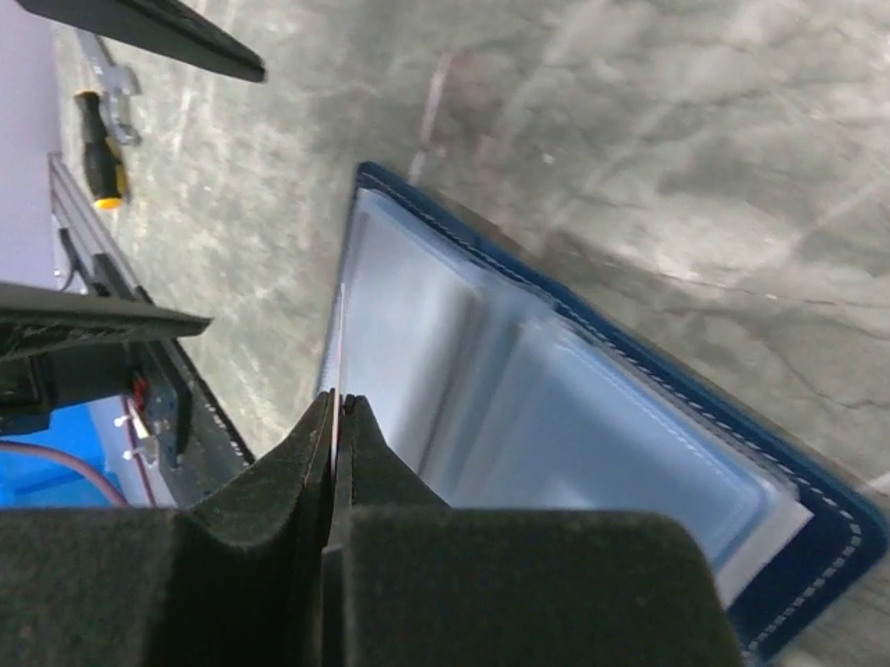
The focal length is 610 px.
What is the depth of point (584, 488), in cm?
14.3
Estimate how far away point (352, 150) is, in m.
0.204
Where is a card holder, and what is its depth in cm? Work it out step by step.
Pixel: (512, 339)
Edges: (342, 280), (821, 610)
Apparent size = √((821 - 342)² + (610 - 280)²) = 582 px
True size ≈ 15.3 cm
Depth = focal length · true size / apparent size = 610 · 15.3 / 582 = 16.0 cm
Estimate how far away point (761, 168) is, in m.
0.107
